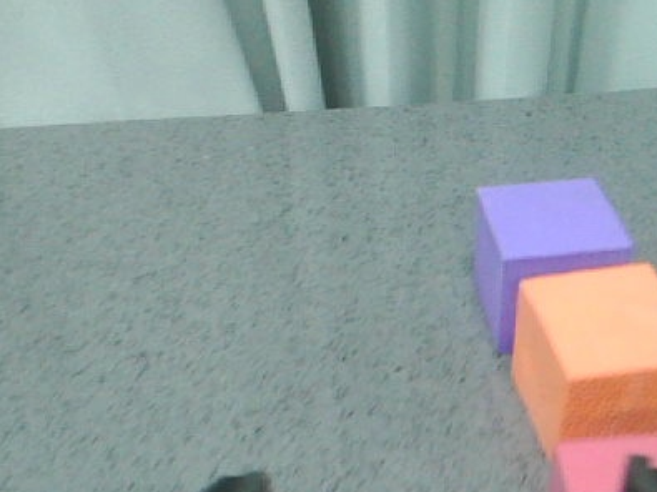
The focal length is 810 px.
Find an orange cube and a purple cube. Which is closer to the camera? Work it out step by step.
Orange cube: at (611, 361), depth ~ 31.2 cm
Purple cube: at (536, 228), depth ~ 37.9 cm
Comparison: 31.2 < 37.9
Closer to the camera: orange cube
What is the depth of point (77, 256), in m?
0.461
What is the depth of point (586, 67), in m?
0.632
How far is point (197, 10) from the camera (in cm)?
53.8
